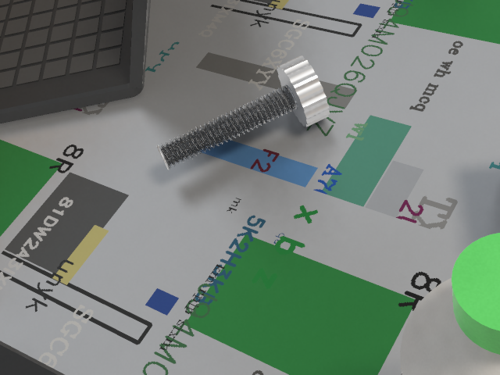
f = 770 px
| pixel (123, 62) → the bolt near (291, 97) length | 132 mm |
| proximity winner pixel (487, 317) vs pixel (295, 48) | pixel (487, 317) |
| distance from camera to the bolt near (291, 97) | 431 mm |
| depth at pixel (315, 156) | 431 mm |
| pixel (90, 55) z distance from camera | 515 mm |
